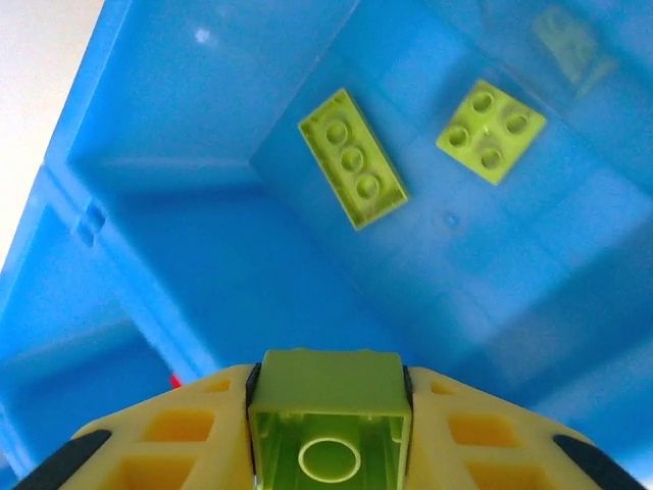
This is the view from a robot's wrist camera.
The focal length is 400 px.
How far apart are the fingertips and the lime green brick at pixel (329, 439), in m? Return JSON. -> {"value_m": 0.015}
